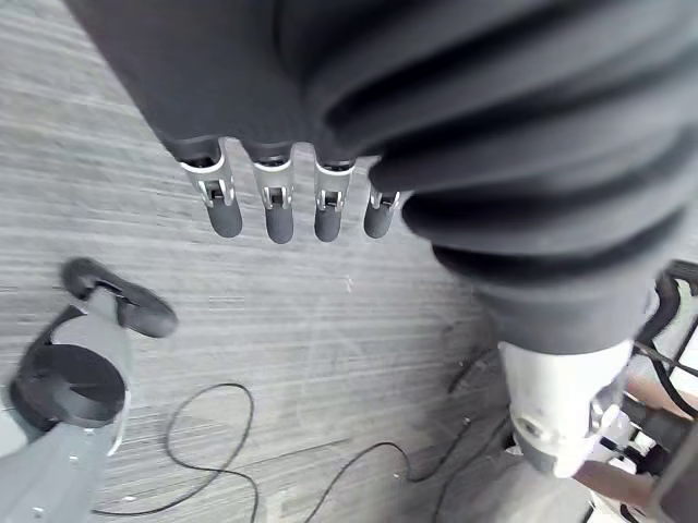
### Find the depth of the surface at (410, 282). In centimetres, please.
Close to 91.0 centimeters.

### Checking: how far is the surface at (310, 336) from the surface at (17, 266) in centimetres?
About 54.3 centimeters.

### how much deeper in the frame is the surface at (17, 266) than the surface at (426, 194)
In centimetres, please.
Roughly 45.1 centimeters.

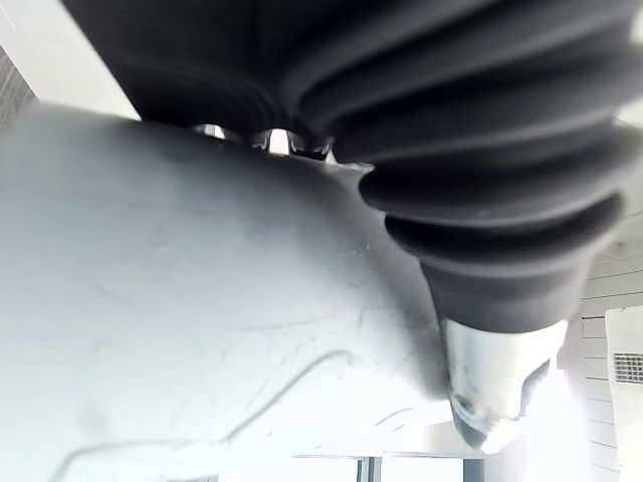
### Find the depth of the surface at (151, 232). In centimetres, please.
Close to 7.1 centimeters.

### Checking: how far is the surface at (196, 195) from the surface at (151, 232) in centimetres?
About 1.4 centimeters.

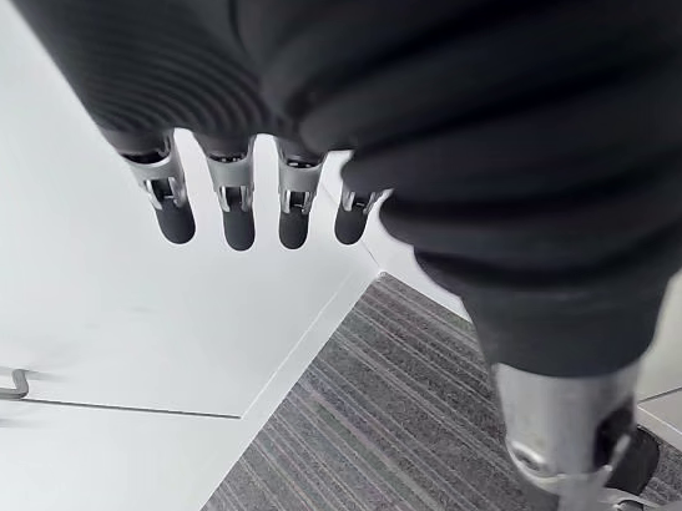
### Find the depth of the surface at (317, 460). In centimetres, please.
Close to 73.7 centimeters.

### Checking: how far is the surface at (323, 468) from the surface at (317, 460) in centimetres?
About 1.9 centimeters.

